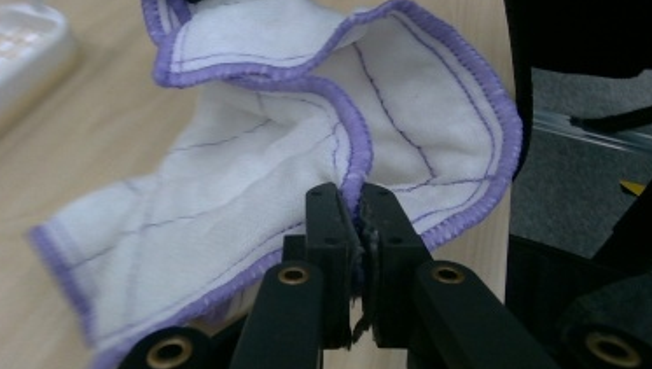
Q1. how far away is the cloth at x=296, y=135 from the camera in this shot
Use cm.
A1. 16

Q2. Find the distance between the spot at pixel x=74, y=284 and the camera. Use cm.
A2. 16

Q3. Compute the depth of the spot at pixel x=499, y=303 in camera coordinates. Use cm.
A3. 6

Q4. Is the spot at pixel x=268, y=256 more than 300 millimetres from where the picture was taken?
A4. No

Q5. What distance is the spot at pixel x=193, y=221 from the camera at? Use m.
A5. 0.17

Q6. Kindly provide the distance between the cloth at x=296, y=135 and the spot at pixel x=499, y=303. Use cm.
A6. 12

